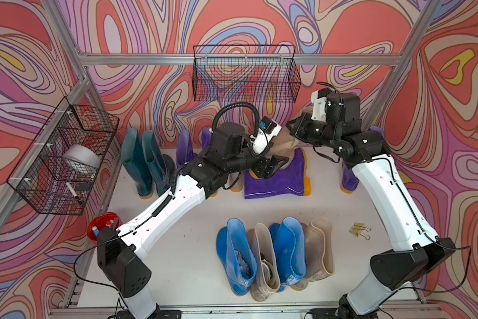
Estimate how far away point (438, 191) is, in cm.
77.1
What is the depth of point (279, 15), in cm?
83.4
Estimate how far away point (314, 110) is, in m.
0.64
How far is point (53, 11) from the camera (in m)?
0.77
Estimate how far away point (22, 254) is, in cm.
67.7
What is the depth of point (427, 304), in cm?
83.1
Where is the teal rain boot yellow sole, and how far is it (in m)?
(135, 164), 0.834 m
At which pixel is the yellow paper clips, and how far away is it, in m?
(355, 230), 0.935 m
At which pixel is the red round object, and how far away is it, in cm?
(100, 221), 82.3 cm
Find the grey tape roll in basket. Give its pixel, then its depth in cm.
(78, 156), 74.5 cm
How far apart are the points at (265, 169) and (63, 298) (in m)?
0.81
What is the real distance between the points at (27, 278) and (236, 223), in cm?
60.5
